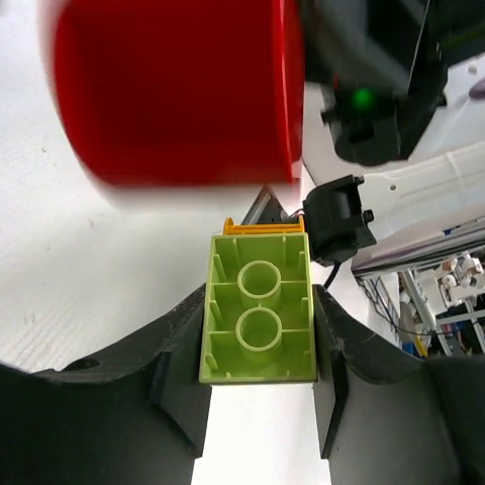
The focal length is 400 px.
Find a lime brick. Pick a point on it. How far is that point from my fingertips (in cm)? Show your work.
Where the fingertips would meet: at (269, 291), depth ≈ 14.9 cm
Lime brick: at (259, 323), depth ≈ 12.0 cm
Ahead = object depth − fingertip depth = 12.0 − 14.9 = -2.9 cm
Right of the fingertips ≈ -0.2 cm
Down from the fingertips ≈ 0.7 cm
Straight-line distance = √(ahead² + right² + down²) = √((-2.9)² + (-0.2)² + 0.7²) = 3.0 cm
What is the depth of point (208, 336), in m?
0.12
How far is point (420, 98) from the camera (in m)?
0.26
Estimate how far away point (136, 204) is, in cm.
34.7
